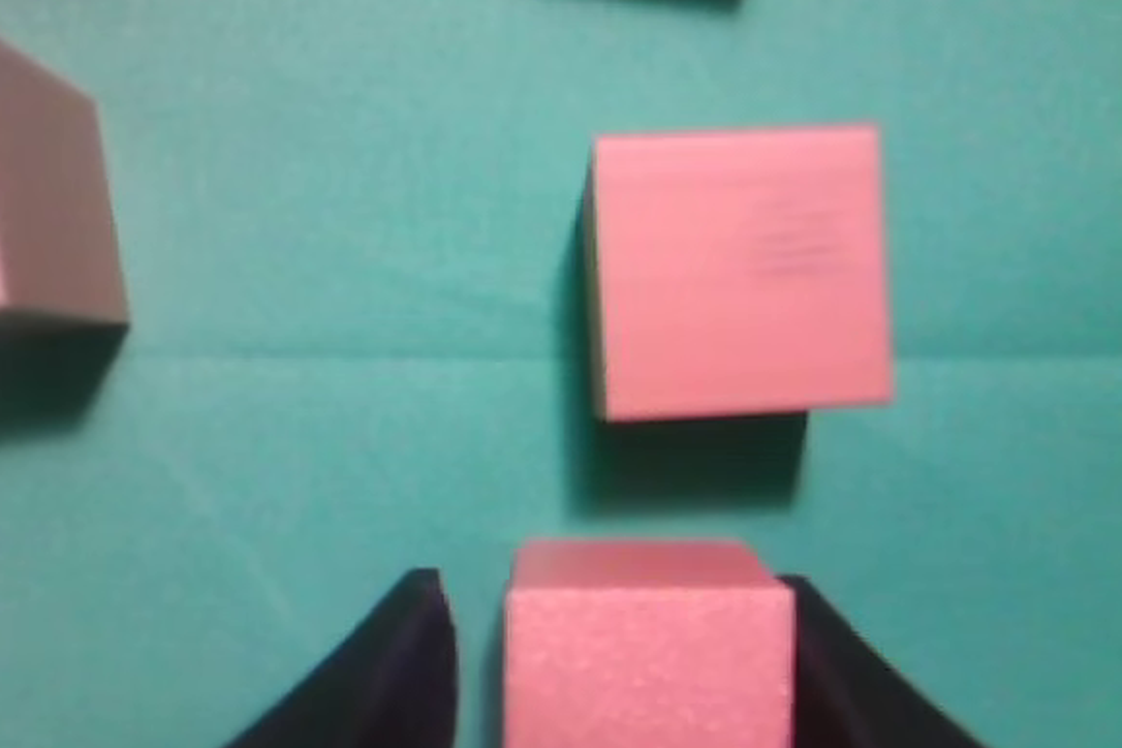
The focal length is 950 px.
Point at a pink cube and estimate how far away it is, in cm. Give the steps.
Pixel: (648, 650)
Edge pixels: (504, 699), (791, 699)
Apparent span = 791 - 504 = 287 px
Real span ≈ 3.0 cm
Distance = focal length × real span / apparent span = 950 × 3.0 / 287 = 9.9 cm
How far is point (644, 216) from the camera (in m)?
0.10
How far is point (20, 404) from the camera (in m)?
0.12
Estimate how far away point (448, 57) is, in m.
0.12
